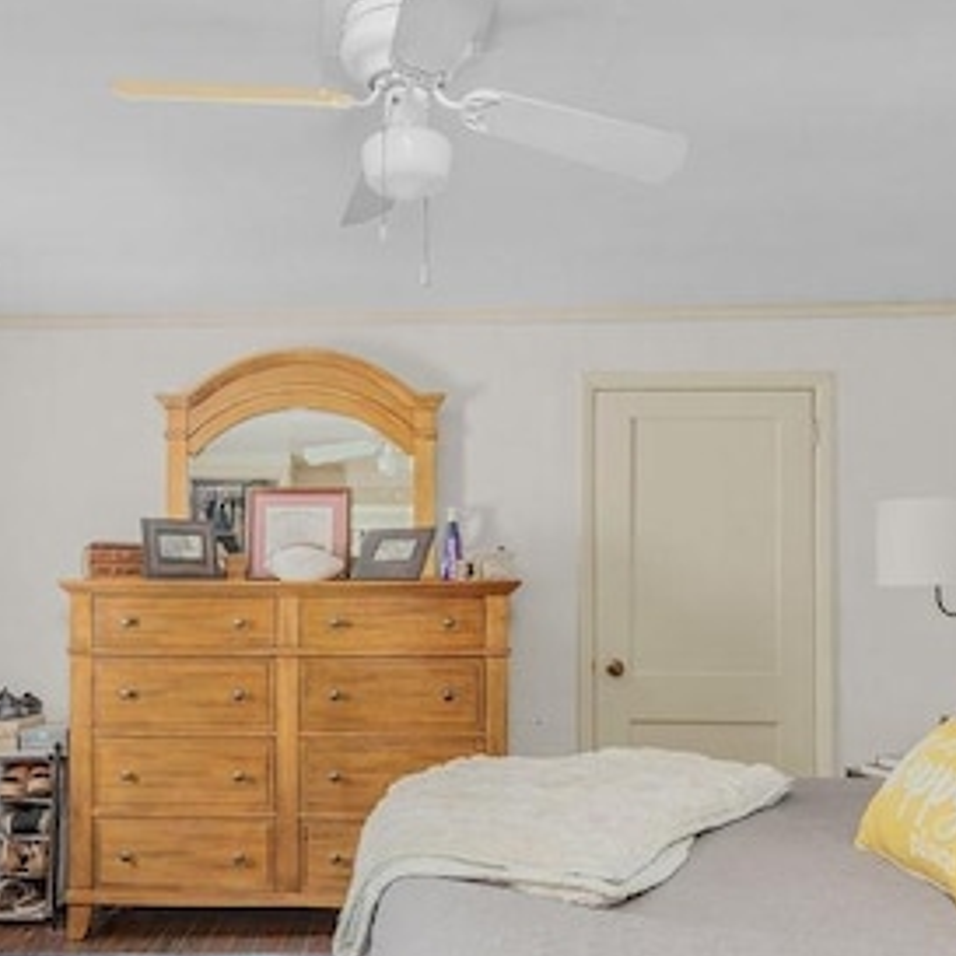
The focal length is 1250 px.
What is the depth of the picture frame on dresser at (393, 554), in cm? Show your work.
Edge pixels: (356, 554), (431, 552)
True span ~ 26.8 cm
Apparent span = sqrt((431 - 356)**2 + (554 - 552)**2) = 75 px
Depth = focal length * true span / apparent span = 1250 * 26.8 / 75 = 446.7 cm
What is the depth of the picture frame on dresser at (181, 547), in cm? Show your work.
Edge pixels: (142, 547), (219, 547)
True span ~ 28.0 cm
Apparent span = 219 - 142 = 77 px
Depth = focal length * true span / apparent span = 1250 * 28.0 / 77 = 454.5 cm
